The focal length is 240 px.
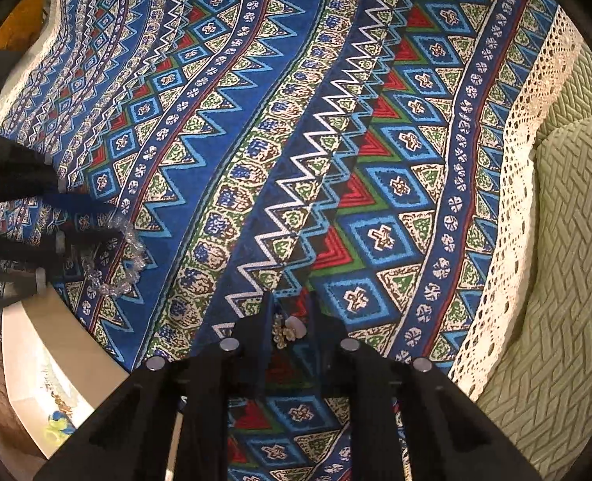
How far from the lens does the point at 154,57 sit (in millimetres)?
162

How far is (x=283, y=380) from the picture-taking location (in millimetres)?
114

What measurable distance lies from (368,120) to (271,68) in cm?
8.7

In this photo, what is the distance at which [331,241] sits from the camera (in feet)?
0.42

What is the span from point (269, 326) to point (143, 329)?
3.64 inches

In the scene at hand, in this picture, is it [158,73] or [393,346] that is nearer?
[393,346]

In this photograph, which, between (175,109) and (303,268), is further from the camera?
(175,109)

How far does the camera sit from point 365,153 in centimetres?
13.5

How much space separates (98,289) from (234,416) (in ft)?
0.42

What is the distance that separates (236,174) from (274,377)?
4.65 inches

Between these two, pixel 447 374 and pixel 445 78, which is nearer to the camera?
pixel 447 374

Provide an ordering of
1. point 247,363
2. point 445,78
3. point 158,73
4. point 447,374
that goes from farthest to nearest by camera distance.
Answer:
point 158,73, point 445,78, point 447,374, point 247,363

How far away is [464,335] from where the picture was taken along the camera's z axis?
11.3 cm

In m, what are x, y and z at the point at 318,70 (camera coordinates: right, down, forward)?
(0.018, -0.129, 0.148)

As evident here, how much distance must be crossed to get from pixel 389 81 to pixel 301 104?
76 mm

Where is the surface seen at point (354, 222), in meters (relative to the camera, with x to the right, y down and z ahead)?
(0.032, -0.010, 0.129)

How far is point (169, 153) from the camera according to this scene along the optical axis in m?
0.14

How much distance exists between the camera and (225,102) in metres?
0.15

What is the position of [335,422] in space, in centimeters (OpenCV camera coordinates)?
(2.4, 10.5, 10.7)

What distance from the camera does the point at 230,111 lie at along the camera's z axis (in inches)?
5.70

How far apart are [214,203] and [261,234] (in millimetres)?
34

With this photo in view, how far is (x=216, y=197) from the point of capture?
13.4 cm

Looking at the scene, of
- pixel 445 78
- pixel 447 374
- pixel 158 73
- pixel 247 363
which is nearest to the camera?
pixel 247 363
